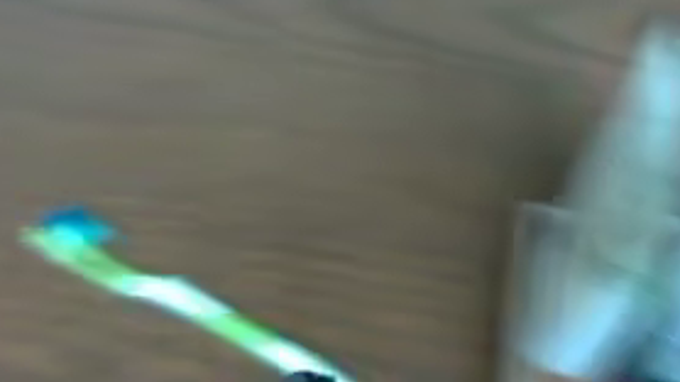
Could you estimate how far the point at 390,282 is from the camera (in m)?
0.43

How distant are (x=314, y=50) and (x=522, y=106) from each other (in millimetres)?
134

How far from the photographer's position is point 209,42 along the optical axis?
0.51m

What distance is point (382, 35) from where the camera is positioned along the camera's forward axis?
0.51 metres

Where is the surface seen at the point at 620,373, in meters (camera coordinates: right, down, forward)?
(0.122, 0.081, 0.339)

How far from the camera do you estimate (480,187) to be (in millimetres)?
450

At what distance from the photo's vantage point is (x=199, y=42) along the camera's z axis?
51.2 centimetres

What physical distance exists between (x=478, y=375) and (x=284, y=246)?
123 millimetres

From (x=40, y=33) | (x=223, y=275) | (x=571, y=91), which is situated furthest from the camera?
(x=40, y=33)

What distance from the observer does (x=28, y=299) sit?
43.8cm

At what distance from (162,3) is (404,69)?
0.16 metres

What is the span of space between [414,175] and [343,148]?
0.146ft

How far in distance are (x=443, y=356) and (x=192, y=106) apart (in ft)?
0.68

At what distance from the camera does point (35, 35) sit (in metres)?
0.52

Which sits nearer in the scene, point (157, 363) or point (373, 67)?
point (157, 363)

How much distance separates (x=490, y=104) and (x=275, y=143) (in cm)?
12.9

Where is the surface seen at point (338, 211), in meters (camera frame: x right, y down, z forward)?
(0.001, 0.011, 0.450)

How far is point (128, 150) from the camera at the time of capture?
1.567 ft

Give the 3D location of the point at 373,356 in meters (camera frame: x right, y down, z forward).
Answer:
(0.018, 0.082, 0.410)

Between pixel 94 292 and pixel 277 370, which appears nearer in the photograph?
pixel 277 370

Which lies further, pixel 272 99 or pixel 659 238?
pixel 272 99

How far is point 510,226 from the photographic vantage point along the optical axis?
0.44m

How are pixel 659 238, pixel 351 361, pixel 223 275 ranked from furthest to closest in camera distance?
pixel 223 275
pixel 351 361
pixel 659 238
